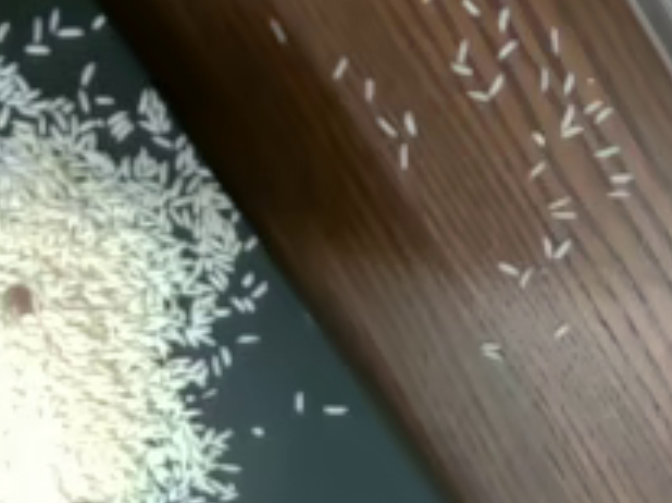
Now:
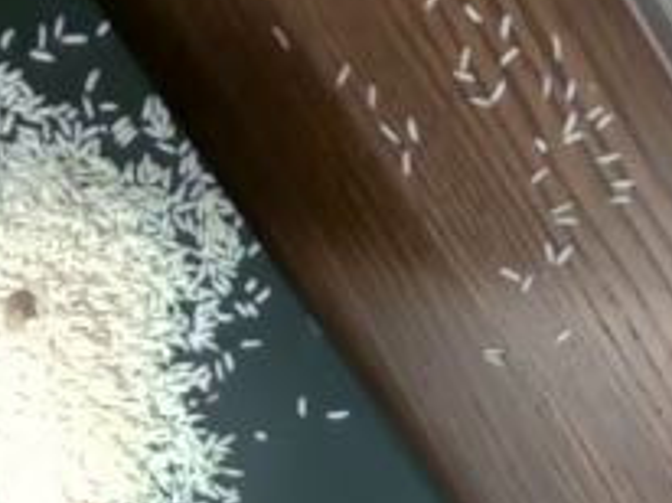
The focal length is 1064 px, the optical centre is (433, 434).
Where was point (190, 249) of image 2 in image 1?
[187, 244]
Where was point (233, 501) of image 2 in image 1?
[230, 497]
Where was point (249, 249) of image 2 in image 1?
[246, 244]
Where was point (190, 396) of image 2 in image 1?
[187, 392]
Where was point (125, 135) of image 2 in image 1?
[121, 129]
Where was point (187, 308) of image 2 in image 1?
[184, 303]
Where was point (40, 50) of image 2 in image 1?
[36, 44]
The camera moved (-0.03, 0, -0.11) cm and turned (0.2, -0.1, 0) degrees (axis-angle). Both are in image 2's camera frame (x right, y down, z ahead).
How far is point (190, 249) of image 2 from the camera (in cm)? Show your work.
Same point in image 1: (187, 244)
Lens distortion: small
Corrected for the turn = (187, 244) rotated by (-0.2, 0.1, 0) degrees = (189, 248)
Shift in x = 189 - 190 = -1 px, too small to triangulate
Depth ≈ 31.2 cm
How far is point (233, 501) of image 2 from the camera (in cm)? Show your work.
Same point in image 1: (230, 497)
Lens distortion: small
Corrected for the turn = (230, 497) rotated by (-0.2, 0.1, 0) degrees = (232, 501)
Shift in x = 232 - 233 = -1 px, too small to triangulate
Depth ≈ 33.5 cm
